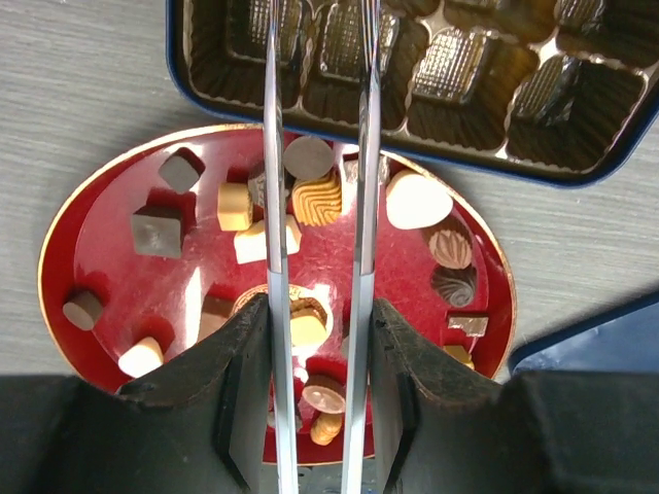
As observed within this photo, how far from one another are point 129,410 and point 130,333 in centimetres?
31.1

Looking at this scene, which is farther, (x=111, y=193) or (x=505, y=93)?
(x=111, y=193)

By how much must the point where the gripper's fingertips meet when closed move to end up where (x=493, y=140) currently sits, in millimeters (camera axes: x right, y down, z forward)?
(73, -64, 38)

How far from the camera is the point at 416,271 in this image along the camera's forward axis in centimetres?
28.4

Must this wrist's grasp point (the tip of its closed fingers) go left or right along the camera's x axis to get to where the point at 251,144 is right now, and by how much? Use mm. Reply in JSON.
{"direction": "left", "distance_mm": 37}

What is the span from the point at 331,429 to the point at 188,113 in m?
0.268

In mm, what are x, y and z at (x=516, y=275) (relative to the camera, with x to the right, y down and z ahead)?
(121, 18, 288)

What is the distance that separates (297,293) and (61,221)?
0.144 meters

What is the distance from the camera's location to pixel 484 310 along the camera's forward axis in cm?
30.2

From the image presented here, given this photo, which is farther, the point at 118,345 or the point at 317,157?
the point at 118,345

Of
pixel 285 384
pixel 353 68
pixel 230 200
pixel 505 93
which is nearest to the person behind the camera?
pixel 285 384

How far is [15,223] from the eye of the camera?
271 mm

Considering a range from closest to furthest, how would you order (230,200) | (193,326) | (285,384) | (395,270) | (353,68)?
(285,384), (353,68), (230,200), (395,270), (193,326)

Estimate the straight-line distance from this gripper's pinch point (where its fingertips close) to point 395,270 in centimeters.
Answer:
14.2

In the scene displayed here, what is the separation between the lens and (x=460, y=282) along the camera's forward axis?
10.61 inches

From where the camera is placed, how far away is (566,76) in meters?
0.207

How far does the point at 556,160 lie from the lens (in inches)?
7.54

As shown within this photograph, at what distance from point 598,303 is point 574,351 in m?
0.045

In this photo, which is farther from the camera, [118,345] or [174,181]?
[118,345]

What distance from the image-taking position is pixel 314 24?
200 millimetres

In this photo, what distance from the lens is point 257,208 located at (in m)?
0.249

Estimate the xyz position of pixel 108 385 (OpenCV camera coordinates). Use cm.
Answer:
(-16.7, 10.4, 33.1)

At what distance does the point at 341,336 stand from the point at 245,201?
132mm

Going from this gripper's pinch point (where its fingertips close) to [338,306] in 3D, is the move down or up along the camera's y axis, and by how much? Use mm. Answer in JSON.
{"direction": "down", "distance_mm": 21}

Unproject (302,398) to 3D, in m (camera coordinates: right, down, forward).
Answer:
(-0.022, 0.122, 0.355)

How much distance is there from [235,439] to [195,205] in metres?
0.192

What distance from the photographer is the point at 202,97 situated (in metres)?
0.172
